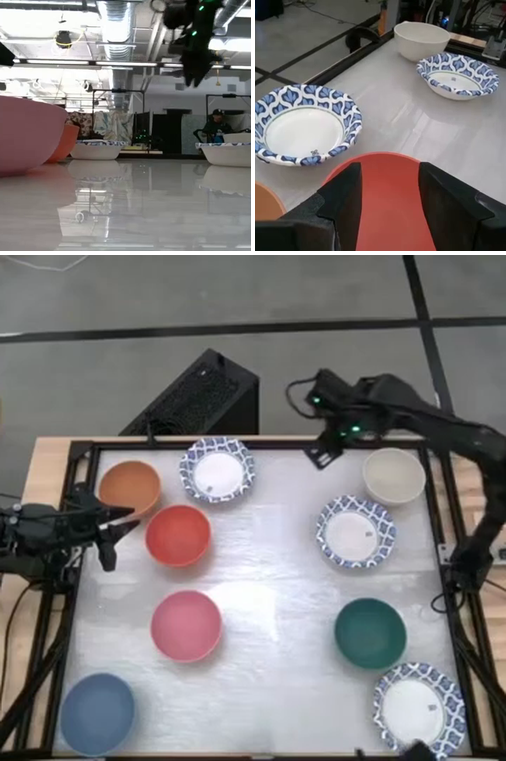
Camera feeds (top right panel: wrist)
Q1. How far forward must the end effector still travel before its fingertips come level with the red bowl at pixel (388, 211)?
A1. 14.1 cm or so.

